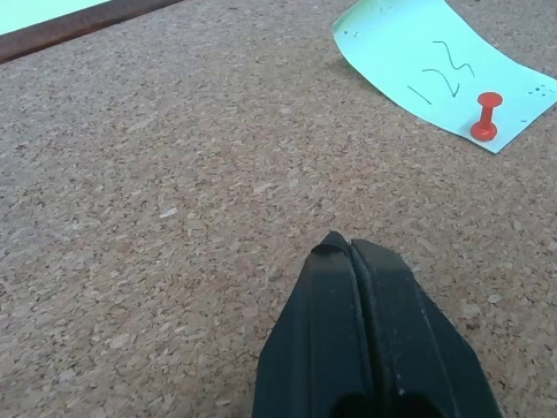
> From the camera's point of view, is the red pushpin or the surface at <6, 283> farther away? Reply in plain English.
That's the red pushpin.
